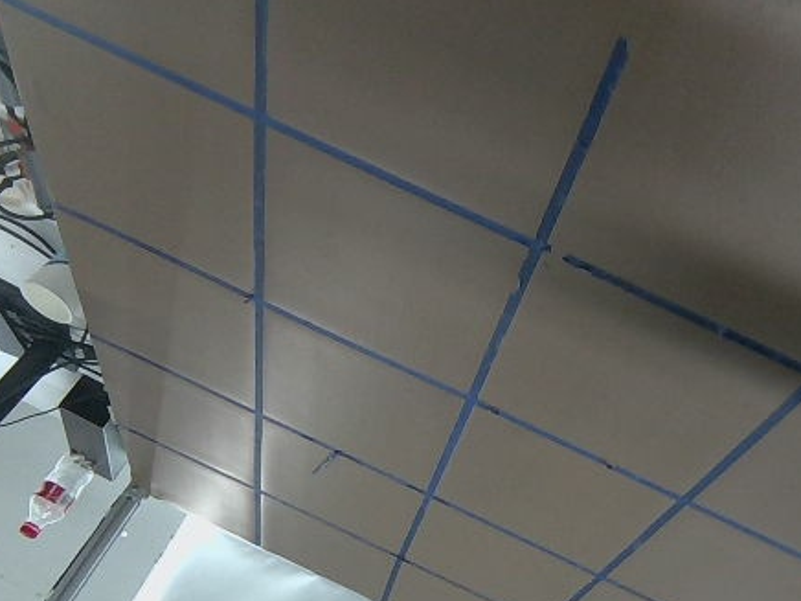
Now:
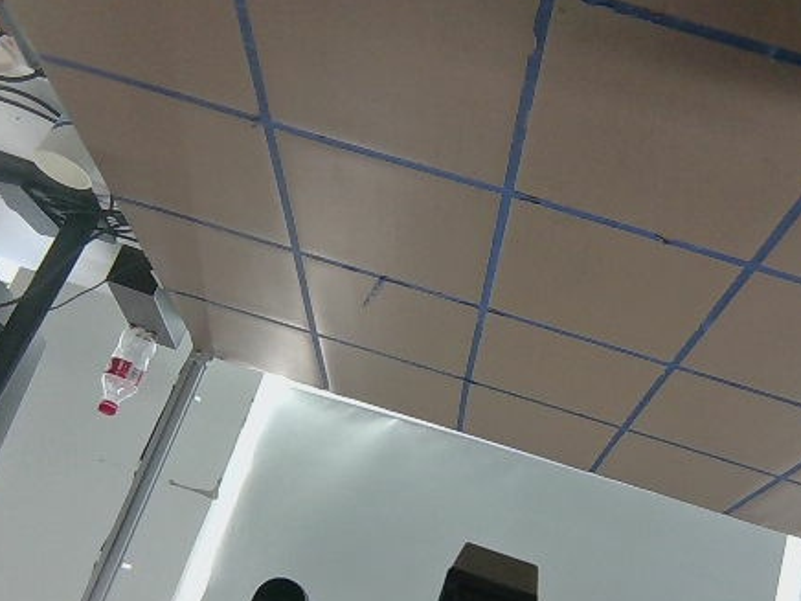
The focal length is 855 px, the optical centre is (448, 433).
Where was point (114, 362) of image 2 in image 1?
[47, 486]
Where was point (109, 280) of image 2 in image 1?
[62, 406]
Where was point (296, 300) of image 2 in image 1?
[247, 457]
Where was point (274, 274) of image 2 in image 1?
[231, 430]
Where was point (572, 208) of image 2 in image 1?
[528, 423]
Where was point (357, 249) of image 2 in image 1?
[318, 422]
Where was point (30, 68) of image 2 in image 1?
[39, 209]
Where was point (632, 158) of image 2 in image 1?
[589, 392]
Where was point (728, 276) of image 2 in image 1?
[661, 506]
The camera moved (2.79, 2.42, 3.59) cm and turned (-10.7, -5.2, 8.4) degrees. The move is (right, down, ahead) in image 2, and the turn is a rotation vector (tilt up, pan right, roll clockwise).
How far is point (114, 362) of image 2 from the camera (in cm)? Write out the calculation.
In image 1: (47, 486)
Lens distortion: small
Corrected for the turn = (47, 486) rotated by (10.7, 5.2, -8.4) degrees = (138, 378)
Disparity in x = 138 - 114 = 24 px
Pixels from centre = 138 - 448 = -310 px
Depth = (focal length · move right - pixels from centre · move ahead) / disparity = (855 · 2.79 - (-310) · 3.59) / 24 = (2385.45 - (-1112.9)) / 24 = 3498.35 / 24 = 145.8 cm
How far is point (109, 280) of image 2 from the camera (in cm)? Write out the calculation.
In image 1: (62, 406)
Lens distortion: small
Corrected for the turn = (62, 406) rotated by (10.7, 5.2, -8.4) degrees = (135, 299)
Disparity in x = 135 - 109 = 26 px
Pixels from centre = 135 - 448 = -313 px
Depth = (focal length · move right - pixels from centre · move ahead) / disparity = (855 · 2.79 - (-313) · 3.59) / 26 = (2385.45 - (-1123.67)) / 26 = 3509.12 / 26 = 135.0 cm
